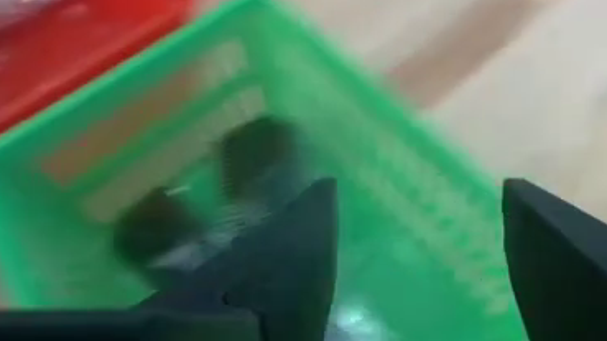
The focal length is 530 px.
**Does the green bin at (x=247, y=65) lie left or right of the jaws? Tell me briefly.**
I'd say left.

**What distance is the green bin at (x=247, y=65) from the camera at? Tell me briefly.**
Looks like 8 in.

